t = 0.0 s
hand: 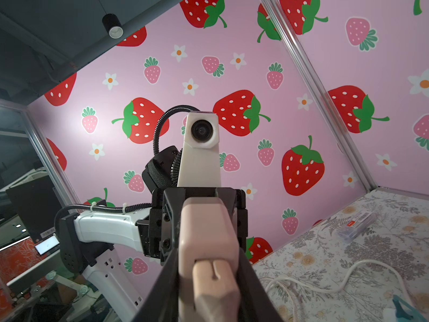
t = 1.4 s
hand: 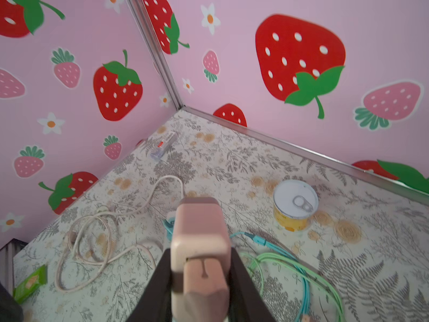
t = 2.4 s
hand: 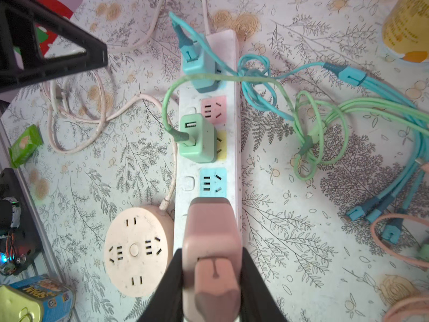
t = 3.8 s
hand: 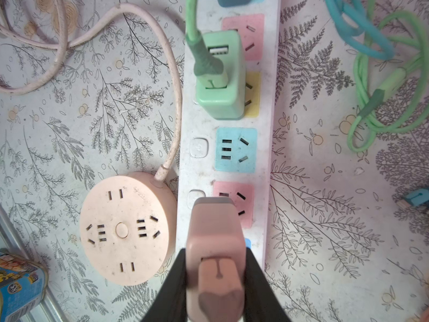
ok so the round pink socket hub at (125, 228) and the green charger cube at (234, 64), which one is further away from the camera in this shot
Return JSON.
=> {"estimate": "round pink socket hub"}
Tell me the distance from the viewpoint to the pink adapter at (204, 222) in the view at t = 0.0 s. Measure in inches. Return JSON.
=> {"estimate_in": 3.2}
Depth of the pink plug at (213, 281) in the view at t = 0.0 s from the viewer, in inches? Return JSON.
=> {"estimate_in": 2.5}
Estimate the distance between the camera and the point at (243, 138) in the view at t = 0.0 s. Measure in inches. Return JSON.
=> {"estimate_in": 28.2}
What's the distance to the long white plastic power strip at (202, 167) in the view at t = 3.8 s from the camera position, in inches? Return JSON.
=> {"estimate_in": 6.1}
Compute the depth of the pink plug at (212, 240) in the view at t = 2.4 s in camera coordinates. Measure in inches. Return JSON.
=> {"estimate_in": 2.9}
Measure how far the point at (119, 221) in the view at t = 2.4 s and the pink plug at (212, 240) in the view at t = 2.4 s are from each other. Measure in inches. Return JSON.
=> {"estimate_in": 8.6}
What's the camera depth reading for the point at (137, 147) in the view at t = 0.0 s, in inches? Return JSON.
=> {"estimate_in": 27.7}
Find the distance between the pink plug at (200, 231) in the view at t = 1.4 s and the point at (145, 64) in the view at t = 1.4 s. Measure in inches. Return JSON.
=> {"estimate_in": 28.2}
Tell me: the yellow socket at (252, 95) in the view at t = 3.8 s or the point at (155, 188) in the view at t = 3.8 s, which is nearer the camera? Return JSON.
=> {"estimate": "yellow socket at (252, 95) in the view at t = 3.8 s"}
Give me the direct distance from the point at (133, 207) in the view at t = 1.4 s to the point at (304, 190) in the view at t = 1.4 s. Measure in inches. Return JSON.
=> {"estimate_in": 16.9}
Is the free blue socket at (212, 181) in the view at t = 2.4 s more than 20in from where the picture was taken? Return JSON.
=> {"estimate": false}
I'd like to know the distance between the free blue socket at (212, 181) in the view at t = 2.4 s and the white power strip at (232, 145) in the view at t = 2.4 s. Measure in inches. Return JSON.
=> {"estimate_in": 1.8}
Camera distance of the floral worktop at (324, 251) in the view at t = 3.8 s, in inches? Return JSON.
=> {"estimate_in": 6.5}
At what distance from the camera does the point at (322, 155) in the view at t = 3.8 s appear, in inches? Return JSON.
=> {"estimate_in": 6.3}
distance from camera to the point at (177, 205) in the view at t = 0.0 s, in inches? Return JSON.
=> {"estimate_in": 5.6}
